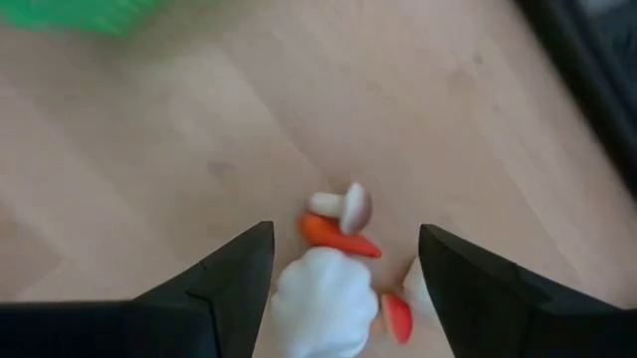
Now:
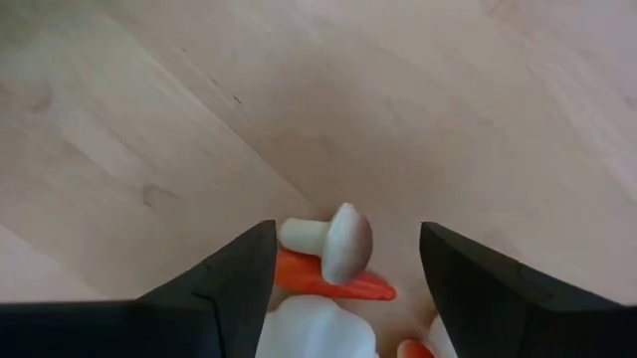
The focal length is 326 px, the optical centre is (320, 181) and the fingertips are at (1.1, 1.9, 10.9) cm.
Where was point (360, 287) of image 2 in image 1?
[360, 245]
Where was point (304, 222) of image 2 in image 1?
[326, 195]
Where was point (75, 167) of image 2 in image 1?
[170, 142]
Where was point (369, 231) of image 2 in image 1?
[369, 200]
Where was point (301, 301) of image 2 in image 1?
[320, 251]
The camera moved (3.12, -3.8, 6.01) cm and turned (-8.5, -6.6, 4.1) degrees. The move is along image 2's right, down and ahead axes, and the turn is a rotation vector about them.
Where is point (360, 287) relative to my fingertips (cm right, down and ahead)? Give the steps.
In image 1: (360, 245)
Lens distortion: small
Without the rotation = (360, 245) rotated by (8.5, 6.6, -4.1) degrees = (401, 192)
Parallax in y = 192 − 287 = -95 px
Pixels from centre = 192 − 181 = 11 px
Depth = (focal length × move down − pixels from centre × move ahead) / parallax = (326 × (-3.8) − 11 × 6.01) / (-95) = (-1238.8 − 66.11) / (-95) = -1304.91 / (-95) = 13.7 cm
Right of the camera = (x − centre x) × depth / focal length = (360 − 320) × 13.7 / 326 = 1.7 cm
Down from the camera = (y − centre y) × depth / focal length = (287 − 181) × 13.7 / 326 = 4.5 cm
From the fingertips = (right, down, depth) − fingertips = (1.7, 4.5, 13.7) − (1.1, 1.9, 10.9) = (0.6, 2.6, 2.8) cm
Is that point where the fingertips would close? no
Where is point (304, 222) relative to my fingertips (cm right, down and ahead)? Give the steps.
In image 1: (326, 195)
Lens distortion: small
Without the rotation = (326, 195) rotated by (8.5, 6.6, -4.1) degrees = (363, 145)
Parallax in y = 145 − 222 = -77 px
Pixels from centre = 145 − 181 = -36 px
Depth = (focal length × move down − pixels from centre × move ahead) / parallax = (326 × (-3.8) − (-36) × 6.01) / (-77) = (-1238.8 − (-216.36)) / (-77) = -1022.44 / (-77) = 13.3 cm
Right of the camera = (x − centre x) × depth / focal length = (304 − 320) × 13.3 / 326 = -0.7 cm
Down from the camera = (y − centre y) × depth / focal length = (222 − 181) × 13.3 / 326 = 1.7 cm
From the fingertips = (right, down, depth) − fingertips = (-0.7, 1.7, 13.3) − (1.1, 1.9, 10.9) = (-1.8, -0.2, 2.4) cm
Is that point where the fingertips would close? no
